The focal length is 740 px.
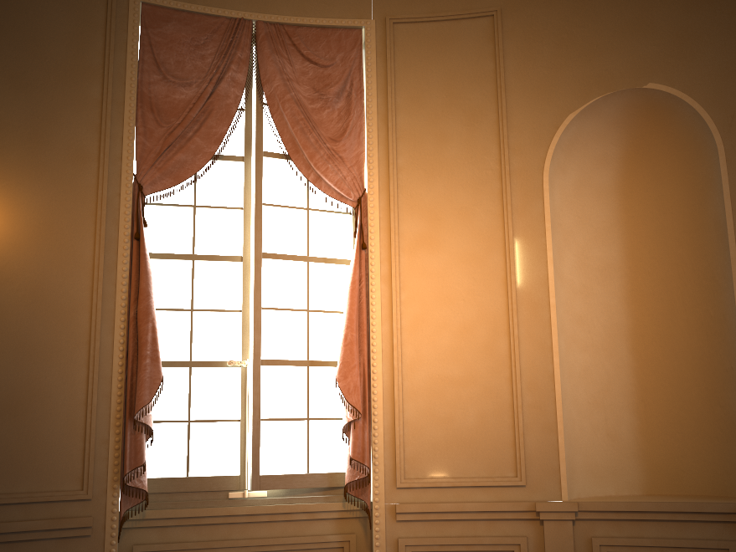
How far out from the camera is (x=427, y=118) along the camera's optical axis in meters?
4.47

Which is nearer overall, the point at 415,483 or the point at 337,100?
the point at 415,483

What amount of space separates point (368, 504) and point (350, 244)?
1.55 meters

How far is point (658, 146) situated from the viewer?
438 centimetres

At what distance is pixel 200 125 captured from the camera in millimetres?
4294

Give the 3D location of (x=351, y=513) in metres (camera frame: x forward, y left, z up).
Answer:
(4.19, 0.10, -1.35)

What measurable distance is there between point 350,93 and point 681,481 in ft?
9.68

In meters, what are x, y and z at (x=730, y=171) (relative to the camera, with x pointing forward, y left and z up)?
(3.82, -1.88, 0.55)

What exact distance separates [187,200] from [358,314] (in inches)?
48.3

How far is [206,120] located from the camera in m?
4.29

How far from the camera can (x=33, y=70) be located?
3998 mm

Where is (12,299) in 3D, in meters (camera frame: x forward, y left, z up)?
(3.71, 1.75, -0.12)

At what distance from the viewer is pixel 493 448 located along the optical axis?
399 centimetres

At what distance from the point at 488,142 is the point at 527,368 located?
4.41ft

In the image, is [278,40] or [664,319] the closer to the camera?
[664,319]

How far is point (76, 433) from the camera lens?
3.72 m

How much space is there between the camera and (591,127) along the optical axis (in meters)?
4.41

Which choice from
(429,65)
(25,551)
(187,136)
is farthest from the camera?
(429,65)

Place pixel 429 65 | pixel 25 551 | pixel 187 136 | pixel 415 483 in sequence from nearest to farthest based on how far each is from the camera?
pixel 25 551 → pixel 415 483 → pixel 187 136 → pixel 429 65

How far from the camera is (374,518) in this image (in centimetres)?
396

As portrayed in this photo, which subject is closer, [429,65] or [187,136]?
[187,136]

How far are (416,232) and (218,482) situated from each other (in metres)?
1.79

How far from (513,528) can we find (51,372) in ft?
8.23
